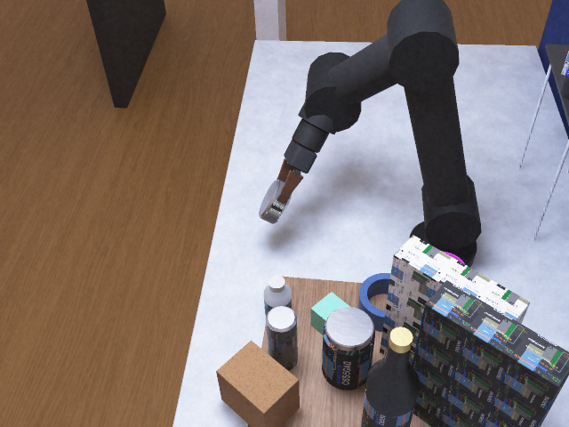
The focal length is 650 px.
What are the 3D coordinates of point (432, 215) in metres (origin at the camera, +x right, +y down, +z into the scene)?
(0.278, 0.004, 1.215)

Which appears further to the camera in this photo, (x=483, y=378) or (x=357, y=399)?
(x=357, y=399)

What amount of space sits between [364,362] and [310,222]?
0.420 meters

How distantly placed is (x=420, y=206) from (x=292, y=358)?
50.3 centimetres

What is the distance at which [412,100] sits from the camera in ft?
3.478

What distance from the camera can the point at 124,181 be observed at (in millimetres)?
2570

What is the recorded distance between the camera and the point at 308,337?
1.218 meters

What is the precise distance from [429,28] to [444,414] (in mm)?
601

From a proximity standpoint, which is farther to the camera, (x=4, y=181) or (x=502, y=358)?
(x=4, y=181)

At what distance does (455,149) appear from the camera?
1.120 meters

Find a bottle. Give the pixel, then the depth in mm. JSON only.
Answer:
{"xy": [391, 385], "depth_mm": 906}

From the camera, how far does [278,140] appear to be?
64.17 inches

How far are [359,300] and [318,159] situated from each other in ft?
1.511

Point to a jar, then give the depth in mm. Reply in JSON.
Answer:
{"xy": [348, 348], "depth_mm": 1043}

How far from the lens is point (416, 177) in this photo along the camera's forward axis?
4.988 feet

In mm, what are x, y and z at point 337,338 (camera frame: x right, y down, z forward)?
(86, 203, 1051)

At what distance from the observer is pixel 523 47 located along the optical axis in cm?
189.8

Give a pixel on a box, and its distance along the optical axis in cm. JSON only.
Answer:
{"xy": [259, 388], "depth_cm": 104.0}

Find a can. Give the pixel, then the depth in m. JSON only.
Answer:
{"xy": [272, 205], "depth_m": 1.240}

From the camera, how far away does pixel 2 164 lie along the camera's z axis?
2661 mm

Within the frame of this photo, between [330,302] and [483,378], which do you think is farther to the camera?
[330,302]
